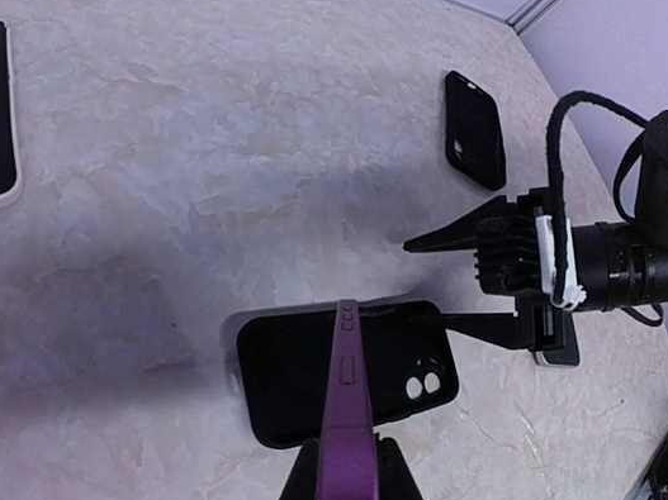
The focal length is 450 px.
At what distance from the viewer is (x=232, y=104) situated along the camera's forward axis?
1.030ft

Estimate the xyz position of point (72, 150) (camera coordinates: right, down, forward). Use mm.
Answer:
(-161, -60, 238)

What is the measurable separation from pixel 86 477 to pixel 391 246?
25.5cm

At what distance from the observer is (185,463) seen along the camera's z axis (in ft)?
0.675

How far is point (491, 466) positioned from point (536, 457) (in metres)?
0.059

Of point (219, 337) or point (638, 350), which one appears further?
point (638, 350)

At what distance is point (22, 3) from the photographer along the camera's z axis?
0.821 feet

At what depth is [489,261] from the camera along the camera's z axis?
192 mm

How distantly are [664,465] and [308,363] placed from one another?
0.501 meters

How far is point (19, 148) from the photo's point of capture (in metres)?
0.220

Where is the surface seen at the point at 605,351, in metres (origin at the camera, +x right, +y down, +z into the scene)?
(0.309, 0.119, 0.440)

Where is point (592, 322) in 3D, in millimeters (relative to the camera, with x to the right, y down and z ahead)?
(292, 84, 446)

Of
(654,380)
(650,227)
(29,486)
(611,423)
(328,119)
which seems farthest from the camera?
(654,380)

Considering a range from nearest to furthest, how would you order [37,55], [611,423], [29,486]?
1. [29,486]
2. [37,55]
3. [611,423]

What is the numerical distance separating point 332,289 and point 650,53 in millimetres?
702

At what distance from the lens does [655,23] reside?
55.1 centimetres

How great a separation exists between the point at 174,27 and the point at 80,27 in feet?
0.254

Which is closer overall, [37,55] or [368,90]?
[37,55]

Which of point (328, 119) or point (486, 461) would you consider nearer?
point (486, 461)

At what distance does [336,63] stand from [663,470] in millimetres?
611

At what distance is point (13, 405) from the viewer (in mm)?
172

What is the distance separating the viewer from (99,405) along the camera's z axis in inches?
7.71

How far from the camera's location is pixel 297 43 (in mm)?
379
